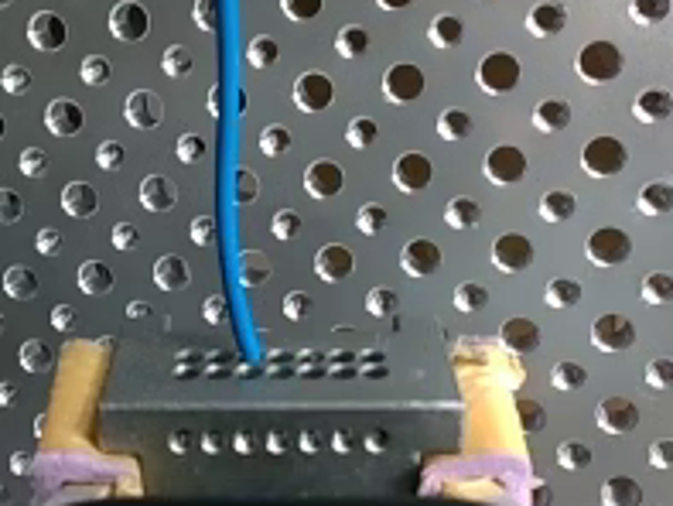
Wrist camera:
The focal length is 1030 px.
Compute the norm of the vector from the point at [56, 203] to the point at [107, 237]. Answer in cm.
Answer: 1.5 cm
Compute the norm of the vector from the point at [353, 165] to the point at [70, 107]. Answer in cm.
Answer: 7.1 cm
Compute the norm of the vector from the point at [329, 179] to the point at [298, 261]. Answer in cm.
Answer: 2.0 cm
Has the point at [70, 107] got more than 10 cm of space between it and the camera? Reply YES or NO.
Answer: YES
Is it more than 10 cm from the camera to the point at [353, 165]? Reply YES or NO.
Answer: YES
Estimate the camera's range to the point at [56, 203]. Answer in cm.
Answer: 24.4 cm
